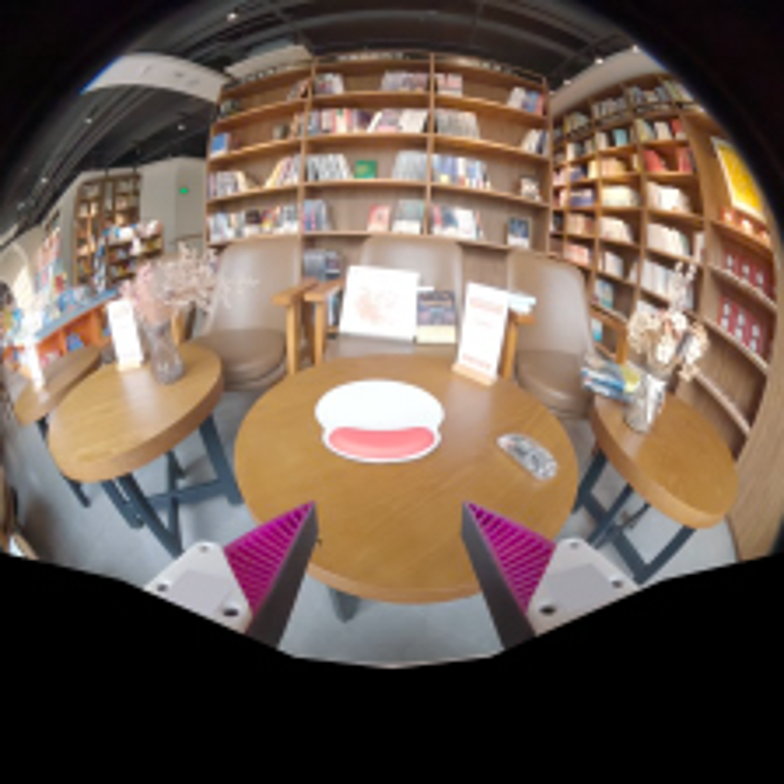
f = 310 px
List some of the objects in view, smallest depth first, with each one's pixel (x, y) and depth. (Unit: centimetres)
1. round wooden side table: [383, 533], 34.7 cm
2. clear plastic object: [526, 449], 47.3 cm
3. glass flower vase: [166, 365], 58.2 cm
4. white sign stand: [484, 313], 65.4 cm
5. stack of books: [614, 379], 67.7 cm
6. brown leather chair: [551, 351], 122.9 cm
7. brown leather chair: [439, 260], 123.1 cm
8. brown leather chair: [253, 323], 127.9 cm
9. stack of books: [453, 169], 164.5 cm
10. stack of books: [320, 166], 165.2 cm
11. stack of books: [411, 166], 166.3 cm
12. stack of books: [411, 211], 184.6 cm
13. stack of books: [460, 222], 185.1 cm

